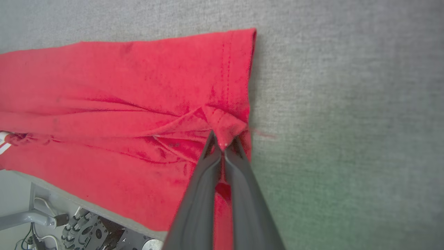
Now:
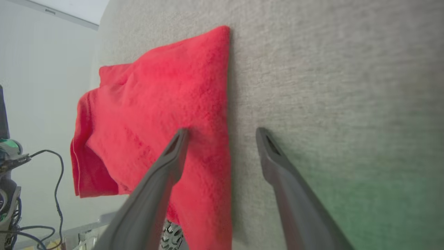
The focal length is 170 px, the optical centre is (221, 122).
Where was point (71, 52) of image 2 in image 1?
out of view
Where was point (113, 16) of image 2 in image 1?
out of view
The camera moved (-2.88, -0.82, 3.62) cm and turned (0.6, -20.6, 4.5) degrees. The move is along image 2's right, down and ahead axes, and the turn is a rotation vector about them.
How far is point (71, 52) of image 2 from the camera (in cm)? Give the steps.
In image 1: out of view, so can't triangulate
Depth ≈ 88.3 cm
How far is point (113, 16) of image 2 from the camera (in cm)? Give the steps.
In image 1: out of view, so can't triangulate
Depth ≈ 32.1 cm
